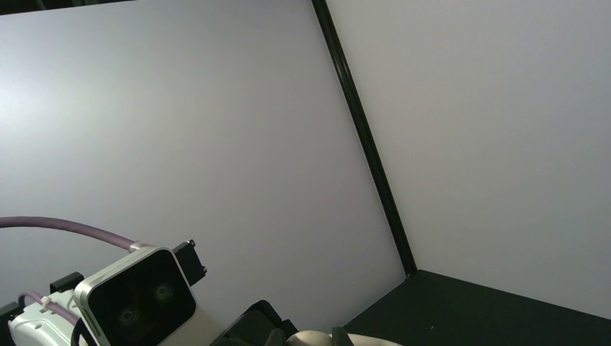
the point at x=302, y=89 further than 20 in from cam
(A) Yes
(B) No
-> A
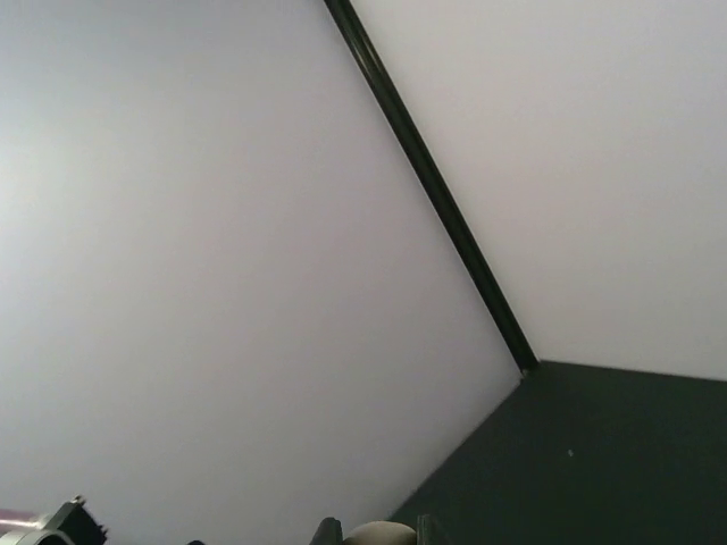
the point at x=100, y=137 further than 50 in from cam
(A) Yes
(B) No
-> B
